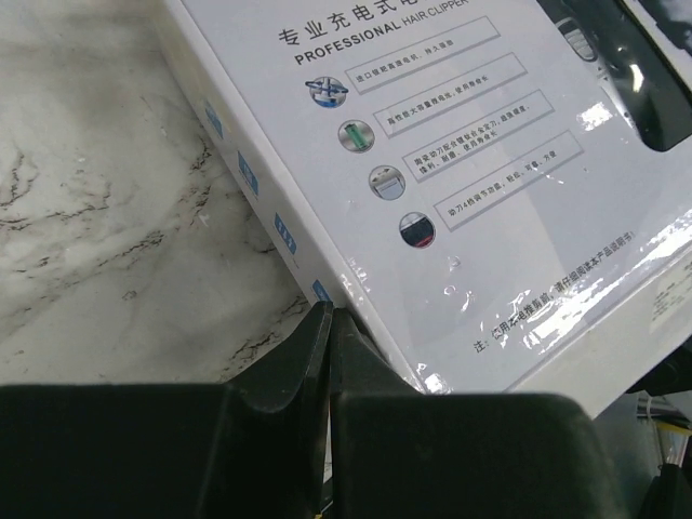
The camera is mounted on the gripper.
Can you tell if pixel (284, 371) is more than 40 mm away from the camera?
yes

Estimate the distance between the camera and pixel (583, 226).
around 172 mm

Which sits in front relative to the camera, pixel (165, 333) or pixel (455, 107)?
pixel (455, 107)

Quick one: depth of pixel (323, 257)?
around 146 mm

In this photo, does pixel (125, 367) lie less than 100 mm from the point the shot was taken from?
no

Looking at this photo, what's the depth of pixel (157, 333)?
around 199 mm

What is the Euclidean distance between pixel (284, 371) and pixel (455, 107)?
around 133 mm

What's the length of the vector from pixel (125, 367) to pixel (165, 333)?
around 22 mm

